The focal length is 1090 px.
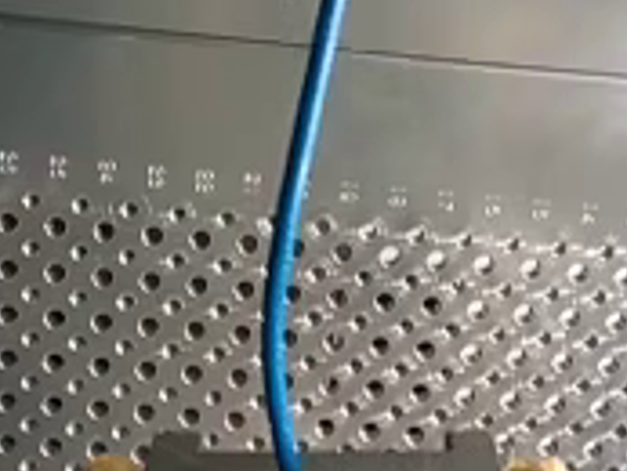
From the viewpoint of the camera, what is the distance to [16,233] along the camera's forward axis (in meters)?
0.453

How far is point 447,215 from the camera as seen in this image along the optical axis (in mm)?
454

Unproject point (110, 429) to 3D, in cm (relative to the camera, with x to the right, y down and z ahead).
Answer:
(-8.9, 8.5, 47.3)

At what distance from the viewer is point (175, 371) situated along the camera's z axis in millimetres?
467

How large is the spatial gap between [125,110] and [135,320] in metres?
0.088

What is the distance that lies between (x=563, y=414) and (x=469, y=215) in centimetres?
10.0

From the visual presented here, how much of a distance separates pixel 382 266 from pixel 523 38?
0.107 m

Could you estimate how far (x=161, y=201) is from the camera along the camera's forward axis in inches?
17.77

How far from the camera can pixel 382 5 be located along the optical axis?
43.5 centimetres

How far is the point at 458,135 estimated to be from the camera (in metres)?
0.447

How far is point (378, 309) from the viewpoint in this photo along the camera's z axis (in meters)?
0.463

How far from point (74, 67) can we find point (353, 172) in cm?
11.8

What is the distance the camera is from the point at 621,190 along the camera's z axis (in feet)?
1.486

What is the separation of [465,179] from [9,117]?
186 millimetres

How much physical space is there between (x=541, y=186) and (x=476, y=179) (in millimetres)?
27

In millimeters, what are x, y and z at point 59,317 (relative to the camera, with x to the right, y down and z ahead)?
(-109, 35, 467)

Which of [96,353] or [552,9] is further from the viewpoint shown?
[96,353]

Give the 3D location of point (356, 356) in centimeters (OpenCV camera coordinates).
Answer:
(1.9, 5.2, 46.7)

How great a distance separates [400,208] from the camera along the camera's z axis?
453 mm
